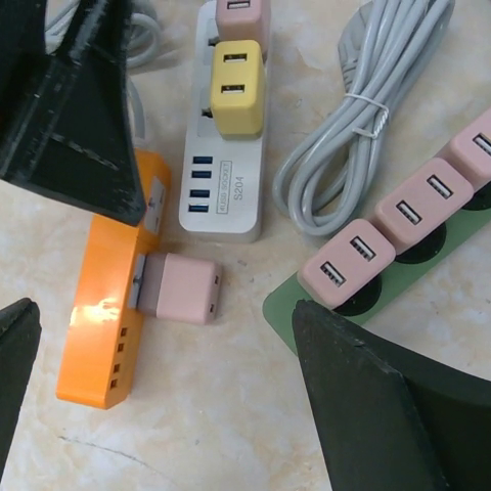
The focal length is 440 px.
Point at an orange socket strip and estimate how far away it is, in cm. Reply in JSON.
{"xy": [102, 340], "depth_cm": 25.6}
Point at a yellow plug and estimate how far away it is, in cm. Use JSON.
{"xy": [238, 65], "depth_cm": 23.4}
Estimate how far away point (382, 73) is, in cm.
25.4
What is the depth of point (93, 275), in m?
0.263
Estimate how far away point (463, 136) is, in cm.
20.0
